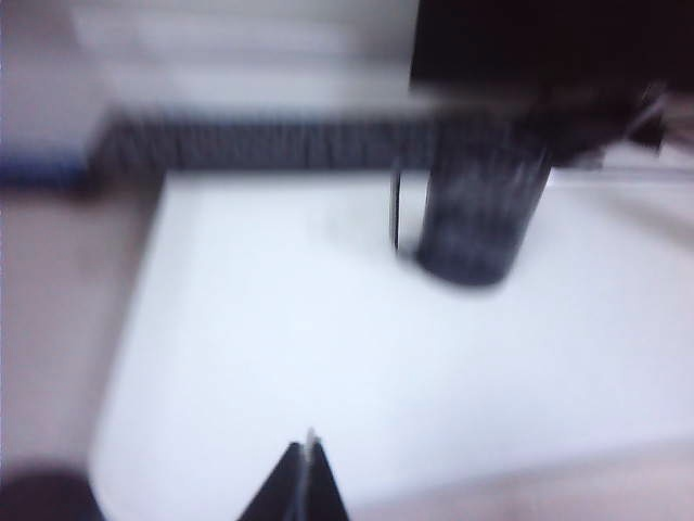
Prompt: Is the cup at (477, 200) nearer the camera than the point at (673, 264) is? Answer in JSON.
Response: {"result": true}

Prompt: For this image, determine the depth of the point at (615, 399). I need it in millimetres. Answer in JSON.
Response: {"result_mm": 280}

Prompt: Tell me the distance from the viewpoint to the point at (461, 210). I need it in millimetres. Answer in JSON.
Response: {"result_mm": 318}

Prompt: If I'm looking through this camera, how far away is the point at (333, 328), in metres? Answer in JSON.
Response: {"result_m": 0.304}

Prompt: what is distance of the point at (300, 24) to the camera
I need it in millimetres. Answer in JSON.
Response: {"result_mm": 522}

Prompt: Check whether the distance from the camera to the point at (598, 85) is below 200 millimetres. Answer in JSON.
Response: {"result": false}

